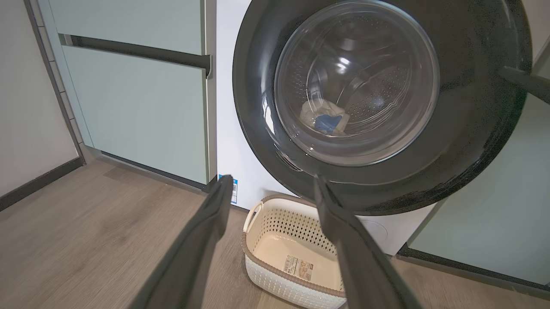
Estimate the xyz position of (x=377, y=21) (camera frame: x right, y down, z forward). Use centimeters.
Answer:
(18.4, -22.7, 36.3)

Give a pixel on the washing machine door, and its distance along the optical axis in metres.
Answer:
(473, 141), 0.360 metres

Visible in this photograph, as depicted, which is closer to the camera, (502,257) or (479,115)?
(479,115)

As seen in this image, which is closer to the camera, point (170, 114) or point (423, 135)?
point (423, 135)

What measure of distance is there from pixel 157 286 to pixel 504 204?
26.98 inches

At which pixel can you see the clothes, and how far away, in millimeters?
[325,117], 499 millimeters

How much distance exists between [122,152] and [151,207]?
9.36 inches

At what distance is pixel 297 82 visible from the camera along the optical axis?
0.481 metres

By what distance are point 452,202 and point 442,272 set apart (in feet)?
1.016

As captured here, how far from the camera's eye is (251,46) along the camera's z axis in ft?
1.370

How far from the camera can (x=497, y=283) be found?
0.605m

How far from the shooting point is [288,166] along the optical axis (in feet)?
1.740

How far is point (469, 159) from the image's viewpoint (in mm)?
371

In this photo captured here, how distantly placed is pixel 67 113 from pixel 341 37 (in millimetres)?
996

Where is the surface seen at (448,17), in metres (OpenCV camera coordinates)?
(0.272, -0.205, 0.310)

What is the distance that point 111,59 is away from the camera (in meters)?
0.570

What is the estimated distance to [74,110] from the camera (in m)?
0.746

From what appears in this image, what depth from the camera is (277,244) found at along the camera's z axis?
64.3 cm
